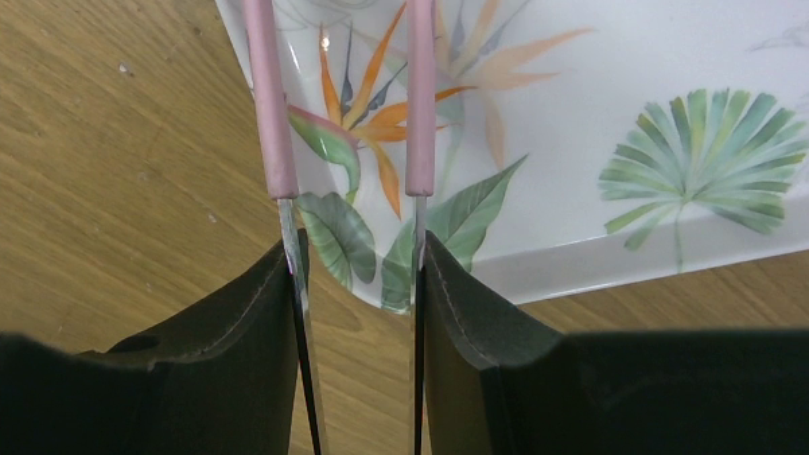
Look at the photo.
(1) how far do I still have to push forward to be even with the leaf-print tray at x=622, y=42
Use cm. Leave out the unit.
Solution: 6.0
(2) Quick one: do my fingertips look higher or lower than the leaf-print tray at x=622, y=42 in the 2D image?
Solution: lower
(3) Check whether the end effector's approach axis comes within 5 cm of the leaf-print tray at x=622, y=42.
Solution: no
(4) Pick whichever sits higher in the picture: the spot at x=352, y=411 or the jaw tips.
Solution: the jaw tips
